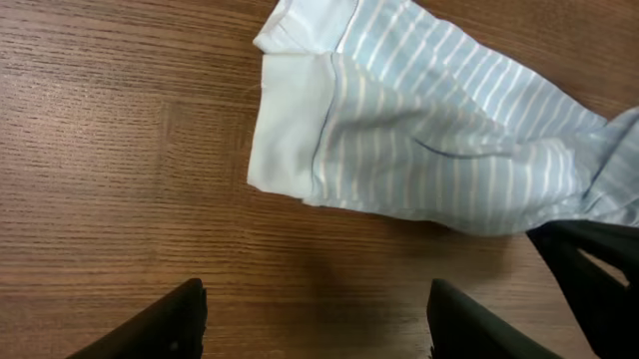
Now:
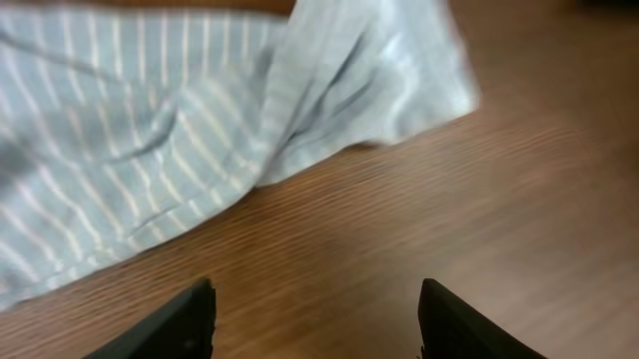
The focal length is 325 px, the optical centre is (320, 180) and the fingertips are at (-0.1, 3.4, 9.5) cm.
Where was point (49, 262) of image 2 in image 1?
[351, 190]
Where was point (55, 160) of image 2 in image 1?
[407, 131]
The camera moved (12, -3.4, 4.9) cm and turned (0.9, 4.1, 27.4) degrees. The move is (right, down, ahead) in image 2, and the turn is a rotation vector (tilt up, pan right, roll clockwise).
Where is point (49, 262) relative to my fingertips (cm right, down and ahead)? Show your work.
In image 1: (351, 190)
Lens distortion: small
Corrected for the turn = (351, 190) rotated by (-0.9, -4.1, -27.4) degrees = (331, 185)
Shift in x = 331 - 49 = 282 px
Pixels from centre = 331 - 320 = 11 px
Depth = (focal length * move right - pixels from centre * move ahead) / shift = (325 * 12 - 11 * 4.9) / 282 = (3900 - 53.9) / 282 = 3846.1 / 282 = 13.6 cm
Right of the camera: about -11.5 cm
Down from the camera: about 3.5 cm
From the fingertips = (right, down, depth) - fingertips = (-11.5, 3.5, 13.6) - (-0.1, 3.4, 9.5) = (-11.4, 0.1, 4.1) cm
Is that point where the fingertips would close? no
